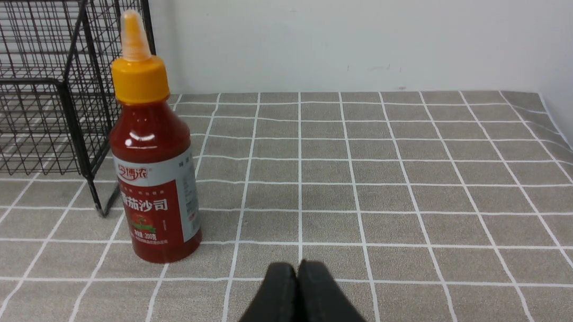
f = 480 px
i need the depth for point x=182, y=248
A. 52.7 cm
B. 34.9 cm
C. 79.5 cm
B.
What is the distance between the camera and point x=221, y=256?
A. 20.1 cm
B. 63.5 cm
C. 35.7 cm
C.
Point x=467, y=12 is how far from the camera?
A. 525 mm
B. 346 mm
A.
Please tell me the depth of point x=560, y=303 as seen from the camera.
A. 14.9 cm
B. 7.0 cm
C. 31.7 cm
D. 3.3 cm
C.
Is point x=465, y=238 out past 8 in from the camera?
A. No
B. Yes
B.
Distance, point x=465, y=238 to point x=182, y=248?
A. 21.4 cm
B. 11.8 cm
A.
